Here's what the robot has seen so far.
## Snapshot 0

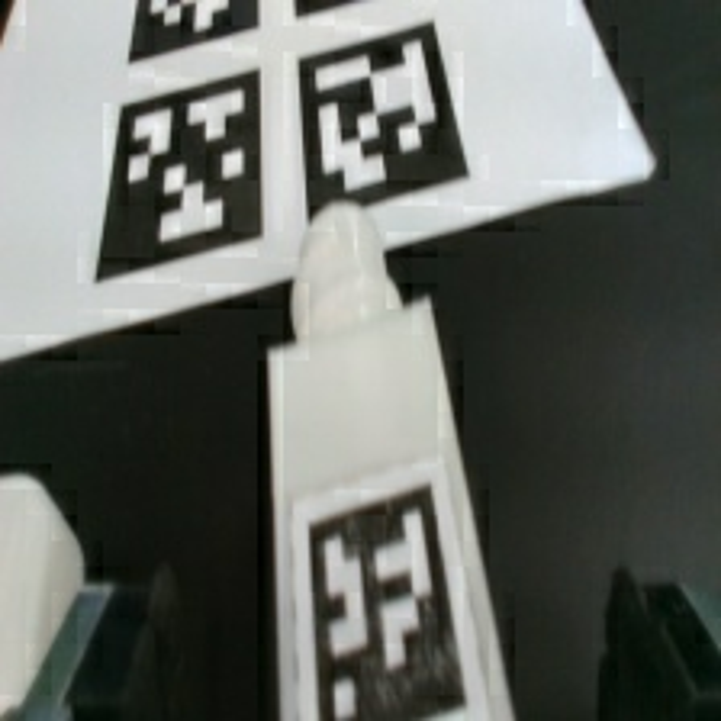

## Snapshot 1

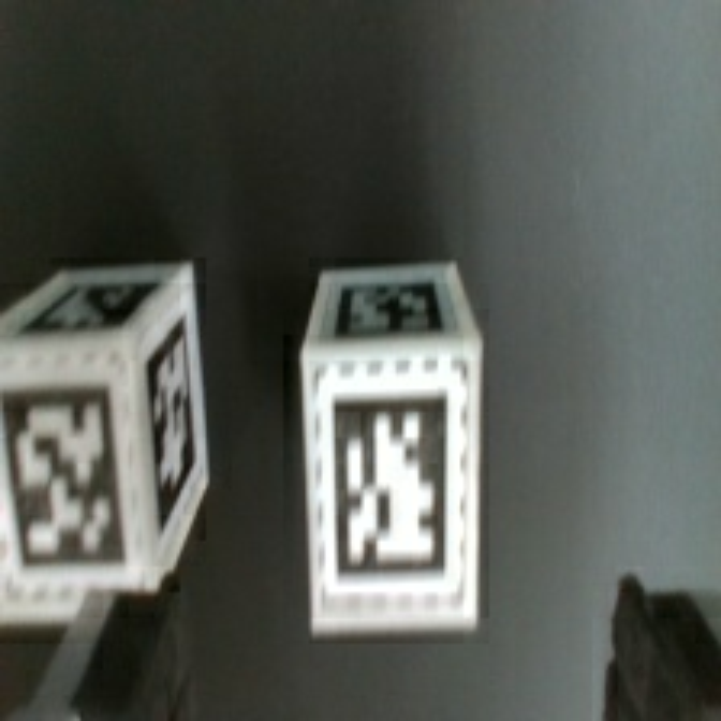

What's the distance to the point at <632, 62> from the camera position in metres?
0.107
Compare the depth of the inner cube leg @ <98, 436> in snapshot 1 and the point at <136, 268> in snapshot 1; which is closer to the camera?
inner cube leg @ <98, 436> in snapshot 1
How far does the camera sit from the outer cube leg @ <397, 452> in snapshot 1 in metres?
0.090
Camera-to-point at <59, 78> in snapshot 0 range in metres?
0.187
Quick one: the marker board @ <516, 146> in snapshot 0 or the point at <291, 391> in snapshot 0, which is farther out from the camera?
marker board @ <516, 146> in snapshot 0
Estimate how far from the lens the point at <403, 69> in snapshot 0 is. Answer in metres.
0.172
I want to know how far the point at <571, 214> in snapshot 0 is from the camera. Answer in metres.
0.141
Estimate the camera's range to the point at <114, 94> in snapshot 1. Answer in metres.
0.109
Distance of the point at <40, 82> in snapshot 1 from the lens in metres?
0.109
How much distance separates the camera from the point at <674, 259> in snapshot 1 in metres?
0.114
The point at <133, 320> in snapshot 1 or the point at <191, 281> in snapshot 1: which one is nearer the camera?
point at <133, 320> in snapshot 1
